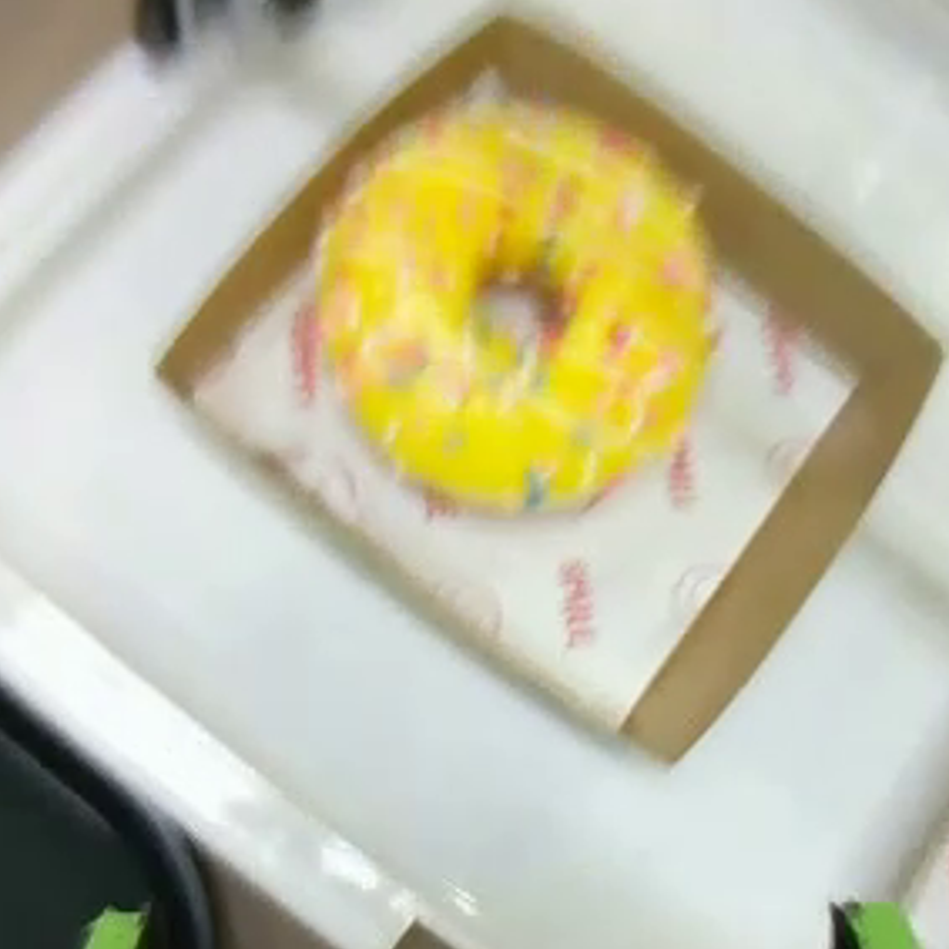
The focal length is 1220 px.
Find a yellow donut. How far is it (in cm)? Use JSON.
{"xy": [484, 192], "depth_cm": 26.2}
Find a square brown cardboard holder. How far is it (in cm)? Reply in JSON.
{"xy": [766, 249], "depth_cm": 29.7}
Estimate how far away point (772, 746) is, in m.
0.295
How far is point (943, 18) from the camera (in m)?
0.333
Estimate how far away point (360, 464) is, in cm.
28.0
